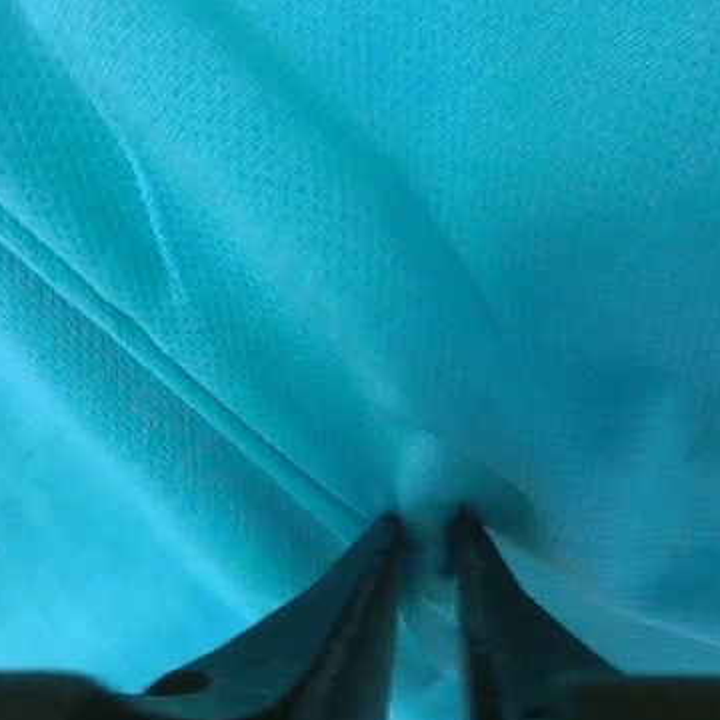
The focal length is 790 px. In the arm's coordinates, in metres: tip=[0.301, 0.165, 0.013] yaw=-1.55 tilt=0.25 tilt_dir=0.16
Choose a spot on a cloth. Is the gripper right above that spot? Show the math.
Cloth: pixel (201, 267)
Where the gripper would land: (425, 539)
Gap right in the picture ≈ -0.032 m
Gap up in the picture ≈ 0.054 m
Picture right, in the arm's axes = (cos(yaw), sin(yaw)) = (cos(-1.55), sin(-1.55)) = (0.021, -1.000)
Picture up, in the arm's axes = (-sin(yaw), cos(yaw)) = (1.000, 0.021)
Move = gap right × picture right + gap up × picture up = -0.032 × (0.021, -1.000) + 0.054 × (1.000, 0.021) = (0.053, 0.033) m
New position = tip + move = (0.301, 0.165) + (0.053, 0.033) = (0.354, 0.198) m
Length of the move = √(0.053² + 0.033²) = 0.062 m
Lined up (within 0.02 m)? 0.062 ≥ 0.02, so no
